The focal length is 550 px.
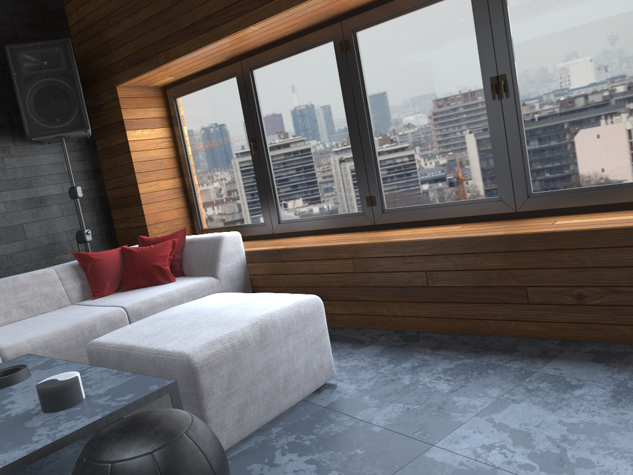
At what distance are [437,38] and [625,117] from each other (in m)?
1.12

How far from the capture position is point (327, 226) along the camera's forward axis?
3.97 metres

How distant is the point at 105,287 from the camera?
362 centimetres

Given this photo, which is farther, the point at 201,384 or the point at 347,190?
the point at 347,190

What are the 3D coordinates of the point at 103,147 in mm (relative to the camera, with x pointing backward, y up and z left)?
(-4760, 771, 1849)

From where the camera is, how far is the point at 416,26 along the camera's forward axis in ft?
10.7

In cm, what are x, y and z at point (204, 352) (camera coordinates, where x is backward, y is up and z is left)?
(-204, -43, 42)

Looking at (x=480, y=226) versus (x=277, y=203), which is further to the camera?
(x=277, y=203)

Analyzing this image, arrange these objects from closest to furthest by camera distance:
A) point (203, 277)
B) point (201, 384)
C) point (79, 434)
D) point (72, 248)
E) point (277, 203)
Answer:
1. point (79, 434)
2. point (201, 384)
3. point (203, 277)
4. point (277, 203)
5. point (72, 248)

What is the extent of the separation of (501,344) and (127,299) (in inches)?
85.7

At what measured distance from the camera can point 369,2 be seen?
133 inches

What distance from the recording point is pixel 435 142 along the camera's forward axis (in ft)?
10.9

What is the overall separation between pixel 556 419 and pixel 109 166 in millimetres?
4076

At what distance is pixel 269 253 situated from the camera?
12.3 feet

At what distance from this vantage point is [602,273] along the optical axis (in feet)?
8.06

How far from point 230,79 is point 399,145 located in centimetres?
159

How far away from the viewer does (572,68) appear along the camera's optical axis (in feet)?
9.14

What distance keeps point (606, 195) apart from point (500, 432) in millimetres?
1509

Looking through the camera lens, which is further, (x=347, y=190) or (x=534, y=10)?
(x=347, y=190)

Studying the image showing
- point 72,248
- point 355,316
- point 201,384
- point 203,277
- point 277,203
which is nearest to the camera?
point 201,384

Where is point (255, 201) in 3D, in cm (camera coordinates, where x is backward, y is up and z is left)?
(-440, 28, 49)

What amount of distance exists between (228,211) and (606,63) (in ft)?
9.77

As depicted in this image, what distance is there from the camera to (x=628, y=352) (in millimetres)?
2365
